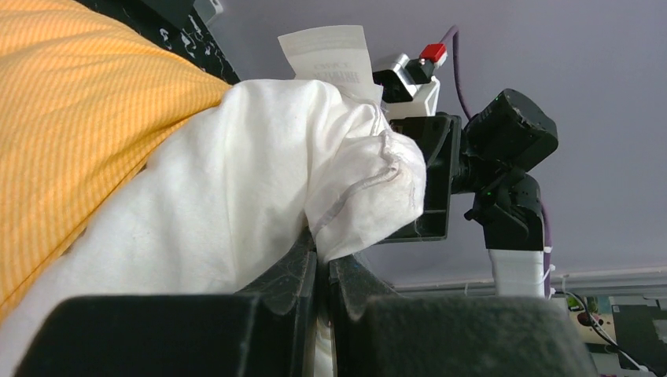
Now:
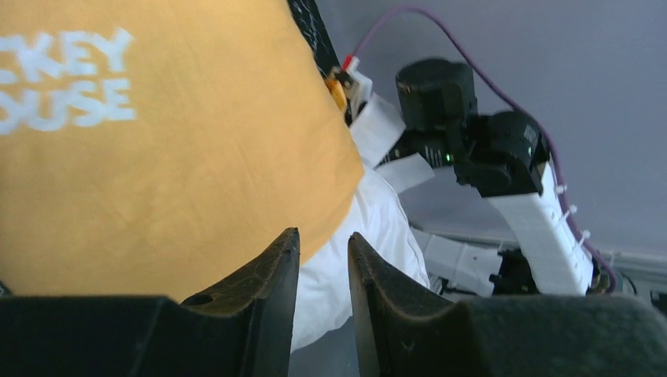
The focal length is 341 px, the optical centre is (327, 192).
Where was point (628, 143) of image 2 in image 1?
[539, 177]
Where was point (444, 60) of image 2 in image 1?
moved
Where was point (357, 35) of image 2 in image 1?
hidden
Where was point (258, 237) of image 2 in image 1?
hidden
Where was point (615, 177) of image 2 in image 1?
hidden
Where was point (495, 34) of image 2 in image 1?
hidden
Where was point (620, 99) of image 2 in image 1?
hidden
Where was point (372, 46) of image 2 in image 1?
hidden
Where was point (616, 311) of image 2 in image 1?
on the gripper
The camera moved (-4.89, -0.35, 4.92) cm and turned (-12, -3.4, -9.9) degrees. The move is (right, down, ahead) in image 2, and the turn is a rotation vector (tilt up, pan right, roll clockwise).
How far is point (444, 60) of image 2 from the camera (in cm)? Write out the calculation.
Same point in image 1: it moved, so can't triangulate
Depth ≈ 33.5 cm
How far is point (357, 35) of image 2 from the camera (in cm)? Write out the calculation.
Same point in image 1: hidden, so can't triangulate
Depth ≈ 70.8 cm
